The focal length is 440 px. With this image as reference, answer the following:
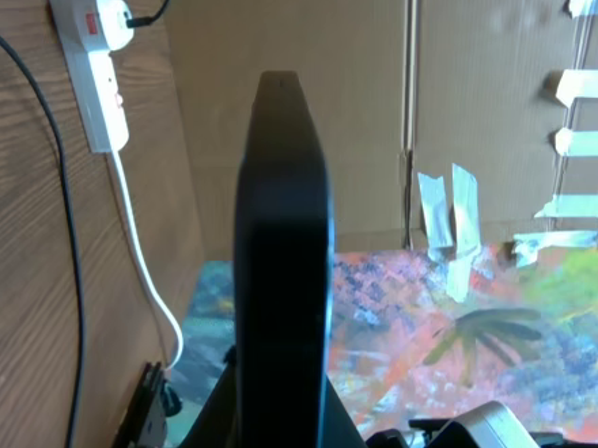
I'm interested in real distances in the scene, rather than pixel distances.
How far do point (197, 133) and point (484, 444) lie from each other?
78.5cm

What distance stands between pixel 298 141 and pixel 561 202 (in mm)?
1074

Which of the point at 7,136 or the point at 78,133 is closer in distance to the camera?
the point at 7,136

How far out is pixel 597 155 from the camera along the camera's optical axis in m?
0.934

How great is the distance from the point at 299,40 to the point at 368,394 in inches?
35.31

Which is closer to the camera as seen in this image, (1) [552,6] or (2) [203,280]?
(1) [552,6]

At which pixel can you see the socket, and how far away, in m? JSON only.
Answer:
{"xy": [97, 72], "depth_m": 0.430}

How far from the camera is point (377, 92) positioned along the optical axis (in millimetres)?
849

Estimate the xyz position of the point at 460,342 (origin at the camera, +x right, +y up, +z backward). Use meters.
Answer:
(0.405, -0.299, -1.125)

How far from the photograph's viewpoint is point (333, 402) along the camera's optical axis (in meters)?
0.072

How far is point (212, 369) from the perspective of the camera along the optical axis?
110.6 centimetres

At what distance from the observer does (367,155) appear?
896 mm

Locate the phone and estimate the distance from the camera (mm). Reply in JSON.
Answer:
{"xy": [283, 236], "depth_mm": 50}

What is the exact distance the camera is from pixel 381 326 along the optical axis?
108.9 cm

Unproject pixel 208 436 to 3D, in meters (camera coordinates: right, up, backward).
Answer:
(-0.013, -0.030, -0.062)

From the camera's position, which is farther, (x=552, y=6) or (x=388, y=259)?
(x=388, y=259)

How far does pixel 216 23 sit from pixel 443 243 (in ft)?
2.144

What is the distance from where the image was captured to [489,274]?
1.042 metres

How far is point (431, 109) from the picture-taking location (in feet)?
2.852
